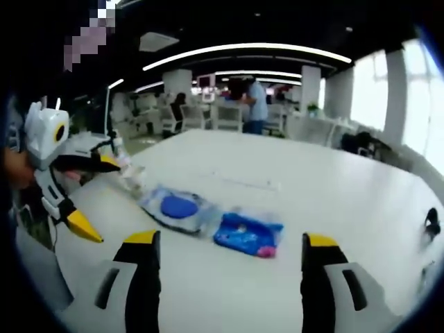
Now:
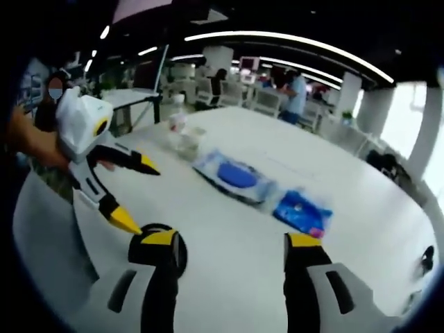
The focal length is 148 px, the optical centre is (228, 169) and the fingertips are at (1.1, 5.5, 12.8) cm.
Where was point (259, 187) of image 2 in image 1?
[199, 215]
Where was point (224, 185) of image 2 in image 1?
[163, 220]
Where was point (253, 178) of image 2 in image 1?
[195, 206]
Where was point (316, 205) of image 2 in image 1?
[262, 221]
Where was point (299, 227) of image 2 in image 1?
[244, 249]
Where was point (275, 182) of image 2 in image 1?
[216, 206]
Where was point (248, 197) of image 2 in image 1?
[185, 228]
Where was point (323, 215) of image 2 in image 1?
[273, 230]
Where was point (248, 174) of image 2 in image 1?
[190, 203]
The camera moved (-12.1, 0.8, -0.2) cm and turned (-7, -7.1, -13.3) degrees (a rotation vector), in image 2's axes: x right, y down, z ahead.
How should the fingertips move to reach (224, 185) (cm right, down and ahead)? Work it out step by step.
Match in image 1: (163, 220)
Lens distortion: too large to triangulate
Depth ≈ 33.8 cm
Right of the camera = (x − centre x) × depth / focal length = (224 − 228) × 33.8 / 148 = -0.9 cm
Down from the camera = (y − centre y) × depth / focal length = (185 − 169) × 33.8 / 148 = 3.7 cm
From the fingertips = (right, down, depth) − fingertips = (-0.9, 3.7, 33.8) − (1.1, 5.5, 12.8) = (-2.0, -1.8, 21.0) cm
Between the fingers? no
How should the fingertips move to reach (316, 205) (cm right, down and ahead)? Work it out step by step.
Match in image 1: (262, 221)
Lens distortion: too large to triangulate
Depth ≈ 29.0 cm
Right of the camera ≈ 20.4 cm
Down from the camera ≈ 8.3 cm
From the fingertips = (right, down, depth) − fingertips = (20.4, 8.3, 29.0) − (1.1, 5.5, 12.8) = (19.3, 2.8, 16.2) cm
Between the fingers? no
